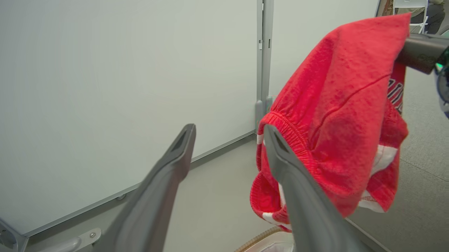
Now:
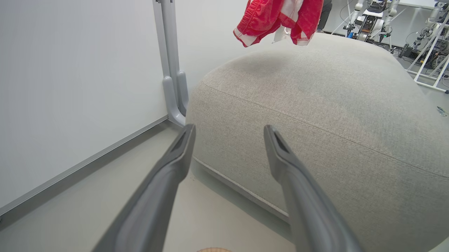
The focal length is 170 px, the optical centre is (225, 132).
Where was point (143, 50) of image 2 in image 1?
[246, 83]
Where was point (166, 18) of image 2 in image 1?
[264, 58]
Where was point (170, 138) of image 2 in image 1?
[253, 148]
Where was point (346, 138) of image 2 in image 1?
[412, 165]
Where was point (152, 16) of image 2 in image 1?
[254, 59]
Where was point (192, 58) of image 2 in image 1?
[279, 85]
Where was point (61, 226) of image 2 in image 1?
[181, 195]
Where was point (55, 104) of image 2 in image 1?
[192, 118]
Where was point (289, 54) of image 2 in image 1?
hidden
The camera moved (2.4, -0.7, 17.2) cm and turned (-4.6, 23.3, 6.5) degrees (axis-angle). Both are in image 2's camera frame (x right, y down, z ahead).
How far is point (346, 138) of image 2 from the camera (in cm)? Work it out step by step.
Match in image 1: (412, 165)
Lens distortion: too large to triangulate
Depth by eye ≈ 27.6 cm
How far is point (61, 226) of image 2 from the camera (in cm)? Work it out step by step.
Match in image 1: (181, 195)
Lens distortion: too large to triangulate
Depth by eye ≈ 41.2 cm
